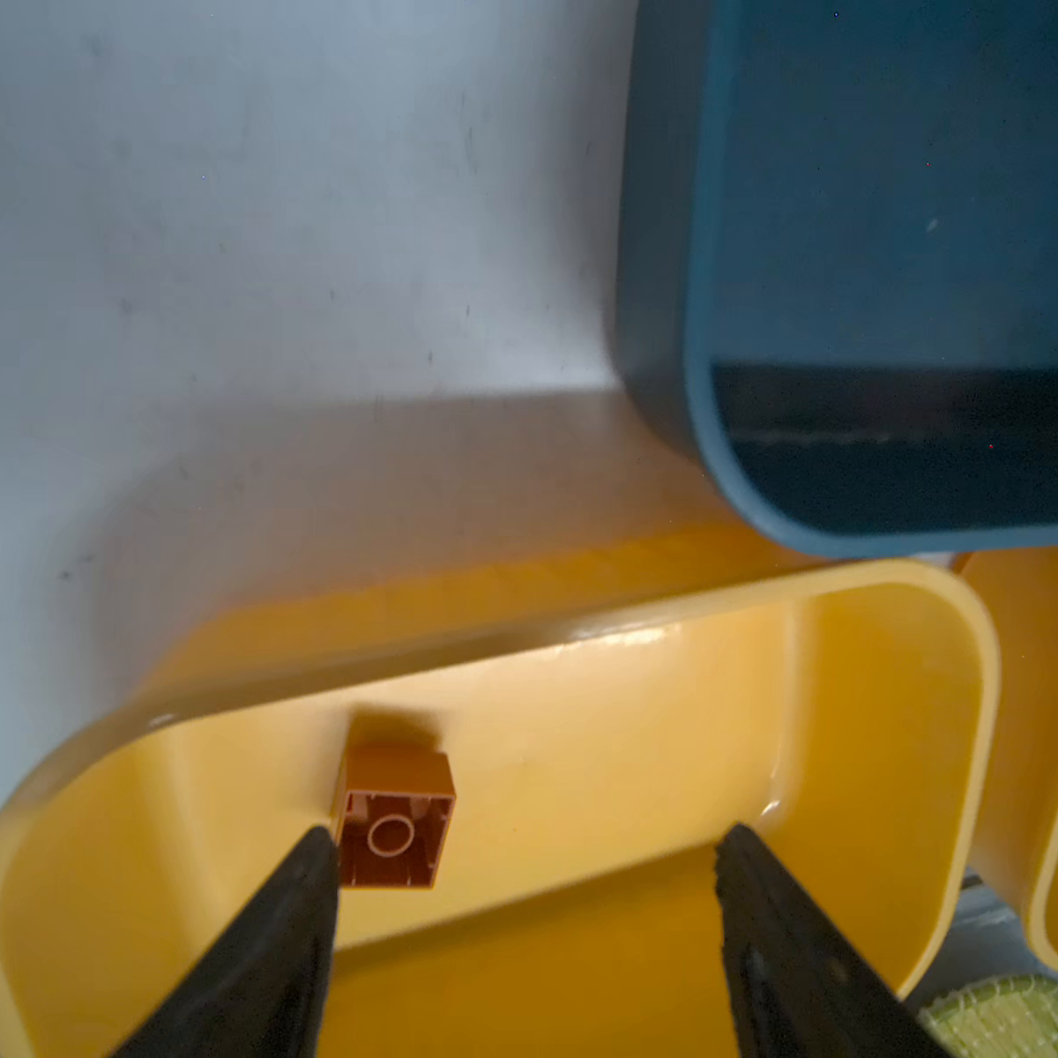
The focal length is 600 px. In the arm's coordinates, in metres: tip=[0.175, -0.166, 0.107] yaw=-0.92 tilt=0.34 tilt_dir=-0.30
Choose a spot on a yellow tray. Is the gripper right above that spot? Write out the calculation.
Yellow tray: at (653, 692)
Going straight down, the gripper lands at: (432, 607)
Gap right in the picture: about 0.077 m
Gap up in the picture: about -0.040 m
Picture right, in the arm's axes = (cos(yaw), sin(yaw)) = (cos(-0.92), sin(-0.92)) = (0.606, -0.796)
Picture up, in the arm's axes = (-sin(yaw), cos(yaw)) = (0.796, 0.606)
Move = gap right * picture right + gap up * picture up = 0.077 * (0.606, -0.796) + (-0.040) * (0.796, 0.606) = (0.015, -0.086) m
Target = tip + move = (0.175, -0.166) + (0.015, -0.086) = (0.190, -0.252) m
Length of the move = sqrt(0.015^2 + (-0.086)^2) = 0.087 m
Lined up (within 0.02 m)? 0.087 >= 0.02, so no
